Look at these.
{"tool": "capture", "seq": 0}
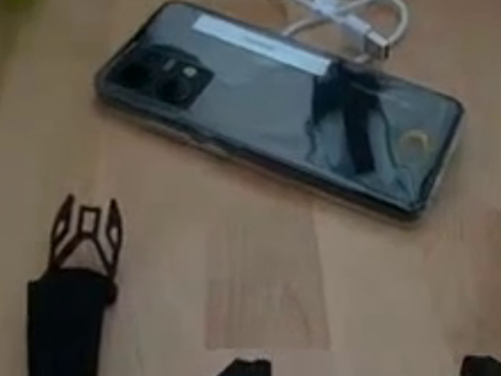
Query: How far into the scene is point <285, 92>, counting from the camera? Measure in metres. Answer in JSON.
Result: {"estimate_m": 0.334}
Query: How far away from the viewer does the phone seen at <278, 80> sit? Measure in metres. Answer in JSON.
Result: {"estimate_m": 0.340}
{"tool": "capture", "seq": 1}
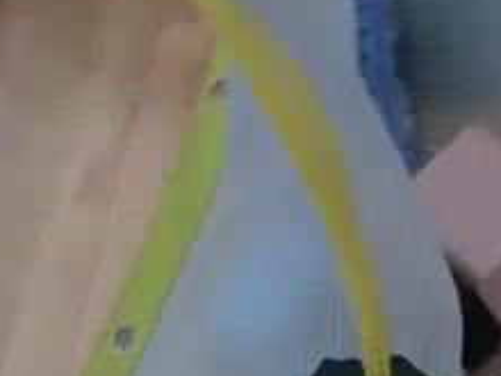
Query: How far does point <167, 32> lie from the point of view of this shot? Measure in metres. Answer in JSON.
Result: {"estimate_m": 0.419}
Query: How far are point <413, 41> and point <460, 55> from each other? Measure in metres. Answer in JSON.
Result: {"estimate_m": 0.020}
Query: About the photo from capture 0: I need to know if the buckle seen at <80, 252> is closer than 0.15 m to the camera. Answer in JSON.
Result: {"estimate": false}
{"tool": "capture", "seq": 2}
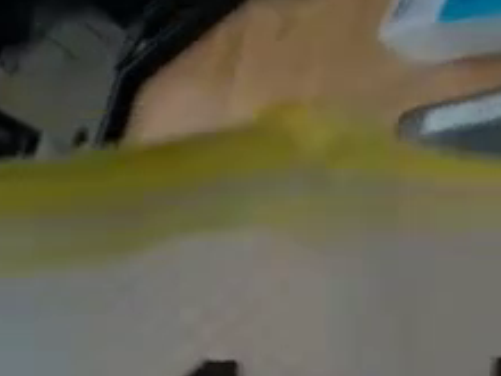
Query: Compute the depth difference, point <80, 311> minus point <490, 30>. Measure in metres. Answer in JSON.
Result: {"estimate_m": -0.210}
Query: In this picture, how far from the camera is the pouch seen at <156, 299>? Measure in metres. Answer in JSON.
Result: {"estimate_m": 0.133}
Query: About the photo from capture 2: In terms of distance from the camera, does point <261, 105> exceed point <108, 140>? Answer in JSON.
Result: {"estimate": false}
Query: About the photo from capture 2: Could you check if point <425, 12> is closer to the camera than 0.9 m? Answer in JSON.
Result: {"estimate": true}
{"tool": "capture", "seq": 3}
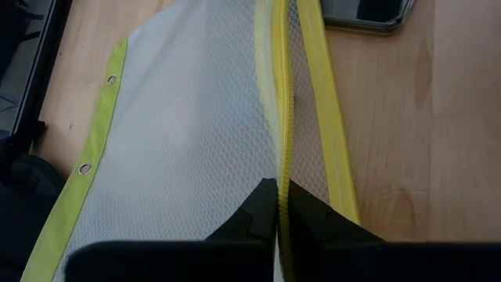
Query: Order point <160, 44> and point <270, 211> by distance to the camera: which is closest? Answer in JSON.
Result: {"estimate": "point <270, 211>"}
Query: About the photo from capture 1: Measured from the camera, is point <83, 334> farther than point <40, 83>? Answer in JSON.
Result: {"estimate": false}
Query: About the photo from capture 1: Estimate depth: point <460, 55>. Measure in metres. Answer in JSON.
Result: {"estimate_m": 0.271}
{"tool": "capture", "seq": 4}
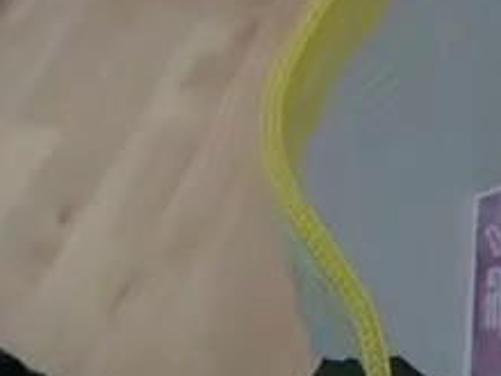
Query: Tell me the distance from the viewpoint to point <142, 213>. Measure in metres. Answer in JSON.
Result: {"estimate_m": 0.373}
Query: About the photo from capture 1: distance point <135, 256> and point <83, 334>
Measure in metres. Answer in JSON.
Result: {"estimate_m": 0.039}
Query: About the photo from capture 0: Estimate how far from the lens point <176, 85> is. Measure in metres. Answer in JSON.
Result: {"estimate_m": 0.332}
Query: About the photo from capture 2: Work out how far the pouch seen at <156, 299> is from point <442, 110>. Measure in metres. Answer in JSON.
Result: {"estimate_m": 0.258}
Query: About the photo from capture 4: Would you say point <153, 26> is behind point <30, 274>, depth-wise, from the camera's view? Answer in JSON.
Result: {"estimate": true}
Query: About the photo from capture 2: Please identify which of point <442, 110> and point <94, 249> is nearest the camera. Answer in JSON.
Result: {"estimate": "point <94, 249>"}
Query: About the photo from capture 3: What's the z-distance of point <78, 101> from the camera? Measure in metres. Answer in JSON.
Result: {"estimate_m": 0.330}
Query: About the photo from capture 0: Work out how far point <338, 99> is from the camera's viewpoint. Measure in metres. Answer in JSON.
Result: {"estimate_m": 0.335}
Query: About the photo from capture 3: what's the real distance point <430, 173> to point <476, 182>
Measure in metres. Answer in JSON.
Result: {"estimate_m": 0.021}
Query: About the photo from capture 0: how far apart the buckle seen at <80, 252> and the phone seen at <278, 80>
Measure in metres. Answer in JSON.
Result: {"estimate_m": 0.124}
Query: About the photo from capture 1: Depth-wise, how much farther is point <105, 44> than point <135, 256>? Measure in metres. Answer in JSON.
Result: {"estimate_m": 0.131}
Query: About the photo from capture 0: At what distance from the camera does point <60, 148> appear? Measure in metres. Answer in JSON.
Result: {"estimate_m": 0.313}
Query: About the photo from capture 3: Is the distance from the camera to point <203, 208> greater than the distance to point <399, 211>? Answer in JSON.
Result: {"estimate": true}
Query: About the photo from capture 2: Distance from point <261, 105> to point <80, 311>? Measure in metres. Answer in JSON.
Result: {"estimate_m": 0.403}
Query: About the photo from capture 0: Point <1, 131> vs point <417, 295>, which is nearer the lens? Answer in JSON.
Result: {"estimate": "point <417, 295>"}
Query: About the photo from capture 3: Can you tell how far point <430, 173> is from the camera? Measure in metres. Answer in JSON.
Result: {"estimate_m": 0.146}
